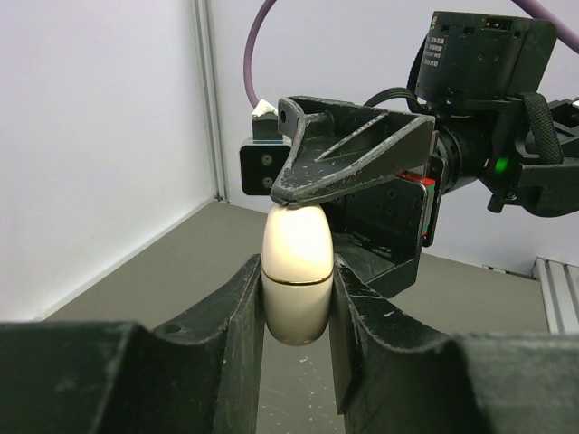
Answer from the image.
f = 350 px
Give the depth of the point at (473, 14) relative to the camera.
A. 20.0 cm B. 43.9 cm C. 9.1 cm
A.
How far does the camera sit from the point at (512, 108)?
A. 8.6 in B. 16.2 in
A.
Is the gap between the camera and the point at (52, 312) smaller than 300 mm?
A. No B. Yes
A.
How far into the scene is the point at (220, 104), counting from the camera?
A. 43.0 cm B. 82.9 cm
B.
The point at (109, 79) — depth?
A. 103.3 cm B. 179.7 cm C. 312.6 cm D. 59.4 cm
D.
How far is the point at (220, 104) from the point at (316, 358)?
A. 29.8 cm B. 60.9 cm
B.
